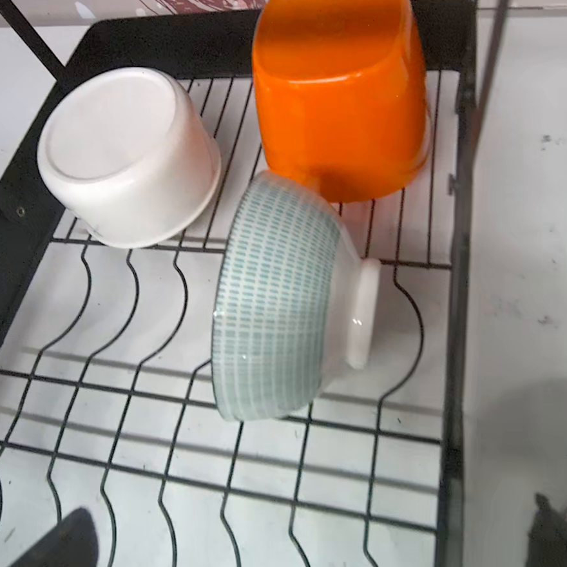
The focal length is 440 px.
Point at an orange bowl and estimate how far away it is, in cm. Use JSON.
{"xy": [336, 48], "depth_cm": 22.1}
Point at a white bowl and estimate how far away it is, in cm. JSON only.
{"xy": [129, 158], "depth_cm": 25.3}
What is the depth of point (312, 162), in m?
0.252
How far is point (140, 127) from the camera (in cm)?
26.3
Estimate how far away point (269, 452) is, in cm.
23.5
